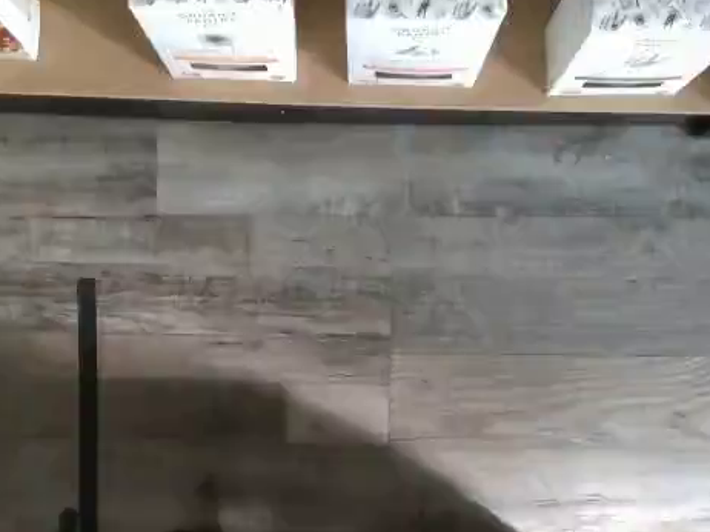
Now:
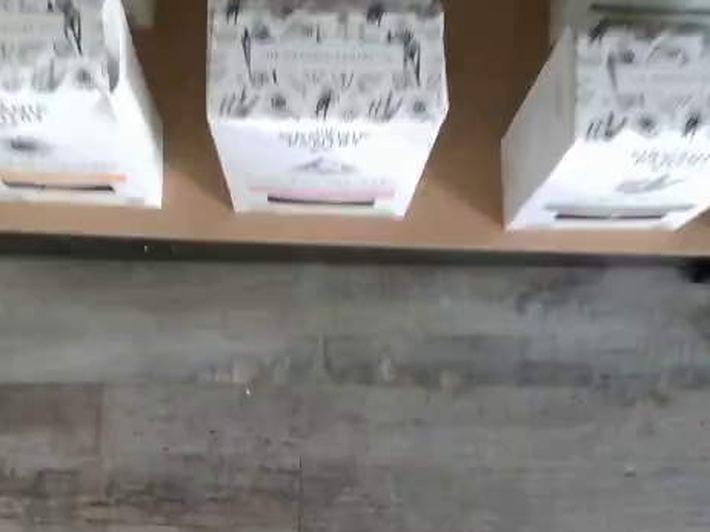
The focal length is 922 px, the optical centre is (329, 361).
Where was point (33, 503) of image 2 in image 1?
[204, 300]
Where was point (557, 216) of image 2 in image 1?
[584, 84]
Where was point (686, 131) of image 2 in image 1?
[666, 24]
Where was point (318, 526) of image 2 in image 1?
[405, 317]
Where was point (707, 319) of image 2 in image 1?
[699, 164]
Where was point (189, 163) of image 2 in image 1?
[316, 49]
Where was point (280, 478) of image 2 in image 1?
[378, 284]
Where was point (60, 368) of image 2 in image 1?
[220, 203]
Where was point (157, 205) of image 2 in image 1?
[292, 79]
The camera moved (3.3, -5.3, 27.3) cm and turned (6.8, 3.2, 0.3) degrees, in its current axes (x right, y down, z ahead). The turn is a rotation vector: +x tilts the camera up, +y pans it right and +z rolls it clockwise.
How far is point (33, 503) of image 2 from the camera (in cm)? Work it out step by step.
Same point in image 1: (204, 300)
Lens distortion: small
Corrected for the turn = (204, 300) rotated by (-6.8, -3.2, -0.3) degrees = (151, 410)
Parallax in x = 151 - 33 = 118 px
Pixels from centre = 151 - 329 = -178 px
Depth = (focal length · move right - pixels from centre · move ahead) / parallax = (922 · 3.3 - (-178) · 27.3) / 118 = (3042.6 - (-4859.4)) / 118 = 7902 / 118 = 67.0 cm
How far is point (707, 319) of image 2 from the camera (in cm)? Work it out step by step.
Same point in image 1: (699, 164)
Lens distortion: small
Corrected for the turn = (699, 164) rotated by (-6.8, -3.2, -0.3) degrees = (634, 277)
Parallax in x = 634 - 707 = -73 px
Pixels from centre = 634 - 329 = 305 px
Depth = (focal length · move right - pixels from centre · move ahead) / parallax = (922 · 3.3 - 305 · 27.3) / (-73) = (3042.6 - 8326.5) / (-73) = -5283.9 / (-73) = 72.4 cm
